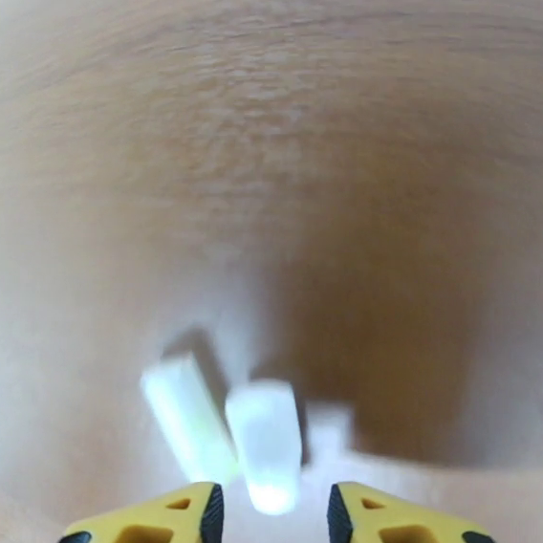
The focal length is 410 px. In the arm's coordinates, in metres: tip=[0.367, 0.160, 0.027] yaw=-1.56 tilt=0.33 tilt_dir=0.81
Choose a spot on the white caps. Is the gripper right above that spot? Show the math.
White caps: at (265, 443)
Spot straight below the gripper: (308, 456)
Offset right in the image ≈ -0.011 m
Offset up in the image ≈ 0.005 m
Image right, in the arm's axes = (cos(yaw), sin(yaw)) = (cos(-1.56), sin(-1.56)) = (0.011, -1.000)
Image up, in the arm's axes = (-sin(yaw), cos(yaw)) = (1.000, 0.011)
Move = offset right × image right + offset up × image up = -0.011 × (0.011, -1.000) + 0.005 × (1.000, 0.011) = (0.005, 0.011) m
Target = tip + move = (0.367, 0.160) + (0.005, 0.011) = (0.372, 0.171) m
Length of the move = √(0.005² + 0.011²) = 0.012 m
Lined up (within 0.02 m)? 0.012 < 0.02, so yes
